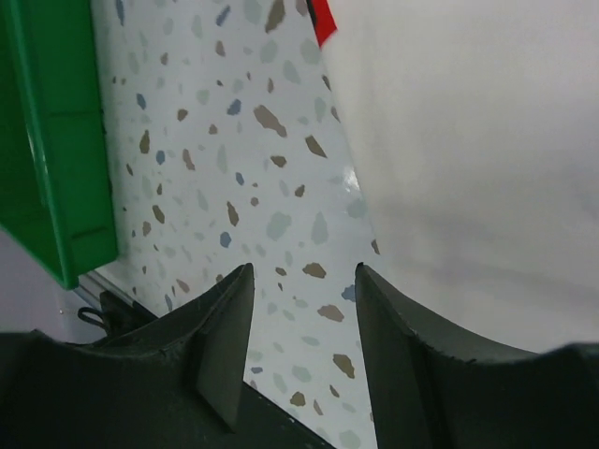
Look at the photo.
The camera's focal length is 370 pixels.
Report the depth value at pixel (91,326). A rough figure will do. ~58 centimetres.
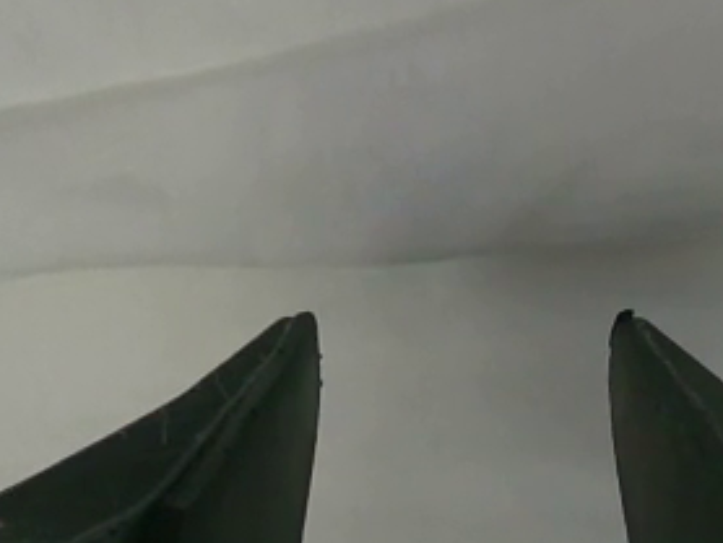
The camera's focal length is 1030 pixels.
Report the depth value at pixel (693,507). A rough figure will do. ~9 centimetres.
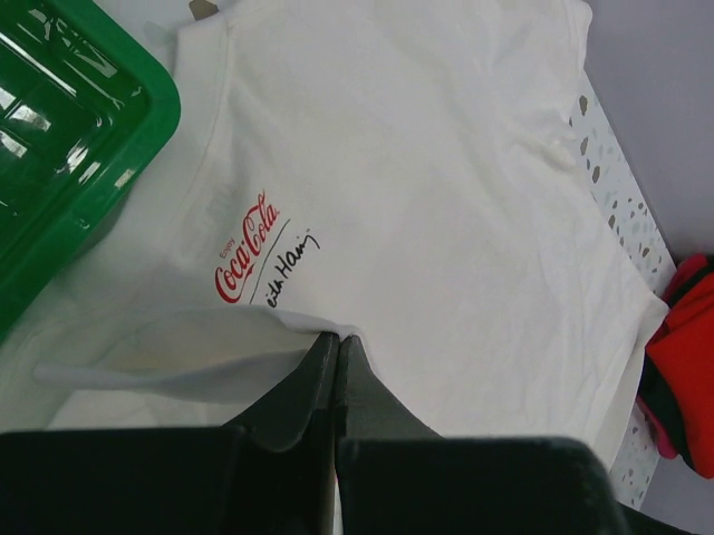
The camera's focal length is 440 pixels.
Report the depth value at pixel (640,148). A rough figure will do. ~53 centimetres.
